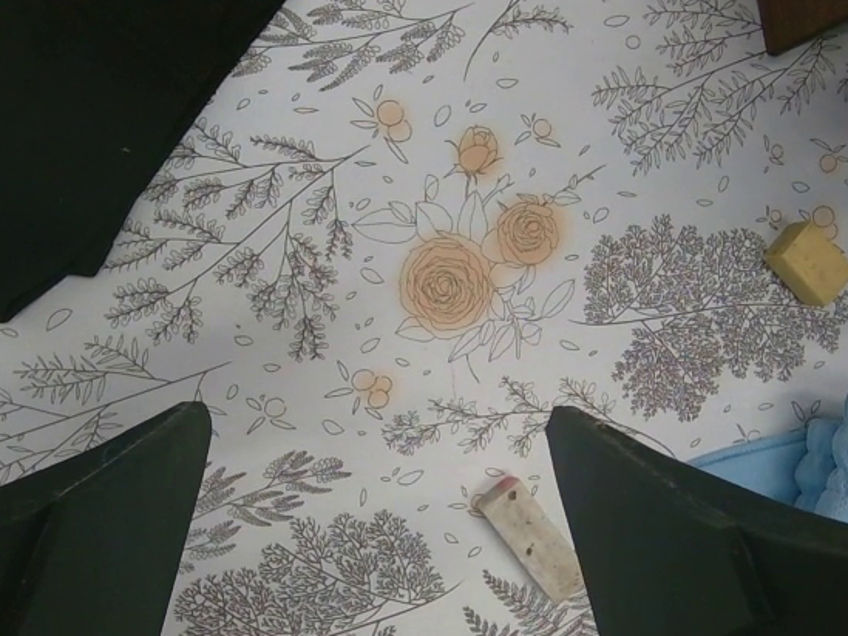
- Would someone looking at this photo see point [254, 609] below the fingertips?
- yes
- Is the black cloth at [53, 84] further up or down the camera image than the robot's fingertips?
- up
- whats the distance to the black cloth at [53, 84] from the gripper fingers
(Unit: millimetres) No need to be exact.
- 168 millimeters
